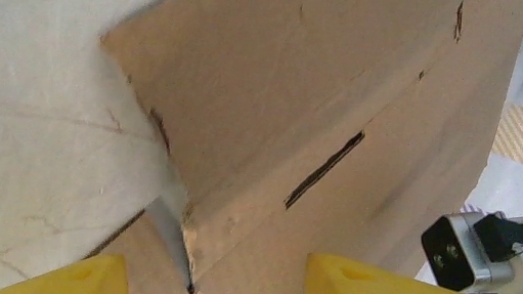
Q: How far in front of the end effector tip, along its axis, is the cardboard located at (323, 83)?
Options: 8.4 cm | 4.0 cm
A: 8.4 cm
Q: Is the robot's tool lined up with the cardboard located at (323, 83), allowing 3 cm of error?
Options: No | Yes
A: No
